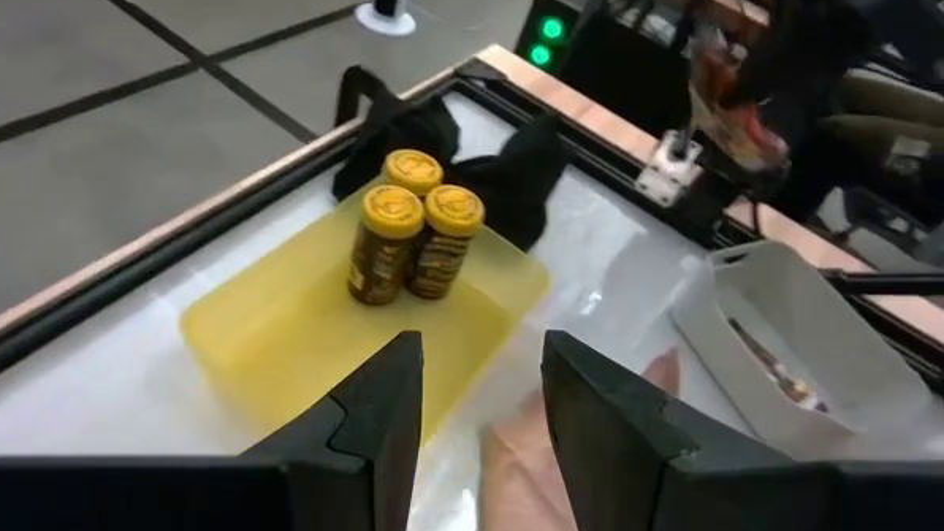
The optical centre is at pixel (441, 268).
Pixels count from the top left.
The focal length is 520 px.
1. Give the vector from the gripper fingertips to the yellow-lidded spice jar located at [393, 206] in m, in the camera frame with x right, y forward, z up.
(-0.047, 0.291, 0.067)
